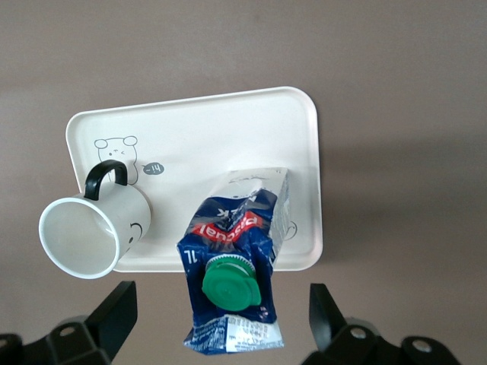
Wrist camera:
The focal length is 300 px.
how far left-right is the tray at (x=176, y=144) relative to the hand
Report lengths in centimeters.
Answer:
7.0 left
left or right for the black loop handle
Answer:
left
Does the TCP fall short of the tray after 50 centimeters along its heading? True or false?
Answer:
false
In the direction the fingers point, how far is the cup ahead of the jaws in centimeters? Number only.
Answer:
21.3
Exercise: find the lateral displacement from the fingertips to the cup. Report lengths in centimeters.
Answer:
18.9 left
From the end effector's own viewpoint, up or down to point at the black loop handle?
Answer:
up
